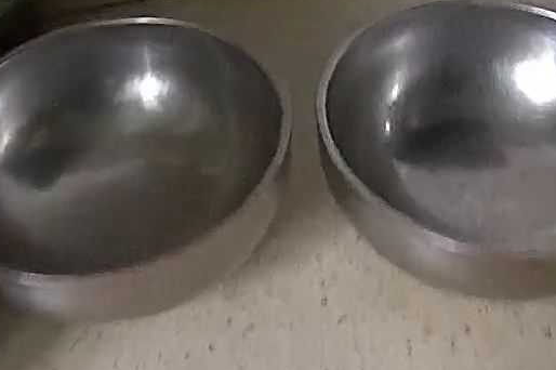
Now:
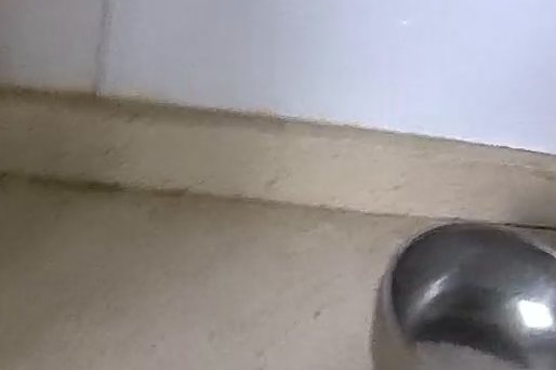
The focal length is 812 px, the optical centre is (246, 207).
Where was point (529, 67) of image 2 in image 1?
out of view
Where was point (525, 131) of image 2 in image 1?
out of view
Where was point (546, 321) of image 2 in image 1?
out of view
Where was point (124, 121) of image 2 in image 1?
out of view
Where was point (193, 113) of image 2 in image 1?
out of view
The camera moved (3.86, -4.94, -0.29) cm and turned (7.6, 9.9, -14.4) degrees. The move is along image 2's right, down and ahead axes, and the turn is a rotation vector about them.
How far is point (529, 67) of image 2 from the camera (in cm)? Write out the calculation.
Match in image 1: out of view, so can't triangulate
Estimated depth ≈ 38.6 cm
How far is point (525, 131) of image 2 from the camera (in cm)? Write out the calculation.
Match in image 1: out of view, so can't triangulate
Estimated depth ≈ 41.2 cm
